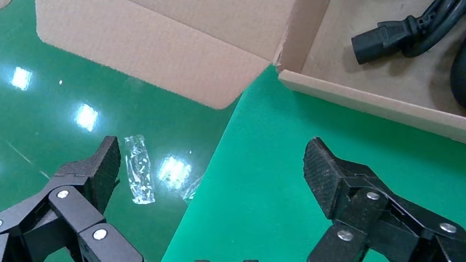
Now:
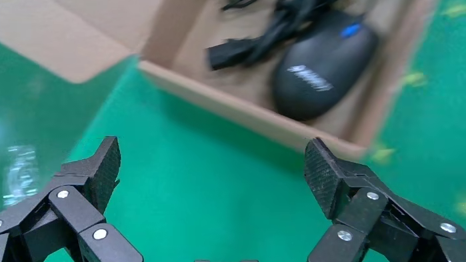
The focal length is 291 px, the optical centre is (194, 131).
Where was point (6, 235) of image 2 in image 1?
on the gripper
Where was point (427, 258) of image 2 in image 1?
on the gripper
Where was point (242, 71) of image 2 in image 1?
[403, 58]
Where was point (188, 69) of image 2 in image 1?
[326, 65]
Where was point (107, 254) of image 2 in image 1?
on the gripper
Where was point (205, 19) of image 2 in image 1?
out of view
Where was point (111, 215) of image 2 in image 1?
[260, 230]
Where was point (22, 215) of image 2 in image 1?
on the gripper
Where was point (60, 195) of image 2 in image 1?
on the gripper
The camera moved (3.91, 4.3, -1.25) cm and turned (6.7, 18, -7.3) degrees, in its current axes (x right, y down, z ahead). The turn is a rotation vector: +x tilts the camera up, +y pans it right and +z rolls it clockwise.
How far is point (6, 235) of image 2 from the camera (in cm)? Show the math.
In image 1: it moves with the camera, so can't triangulate
Estimated depth ≈ 8.5 cm
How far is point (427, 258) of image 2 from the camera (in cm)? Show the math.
In image 1: it moves with the camera, so can't triangulate
Estimated depth ≈ 9.0 cm
